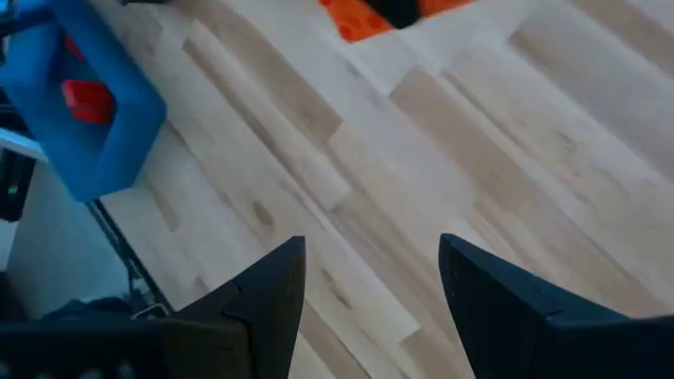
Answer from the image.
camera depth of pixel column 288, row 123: 14.4 in
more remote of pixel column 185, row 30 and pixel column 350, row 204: pixel column 185, row 30
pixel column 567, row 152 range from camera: 9.9 in
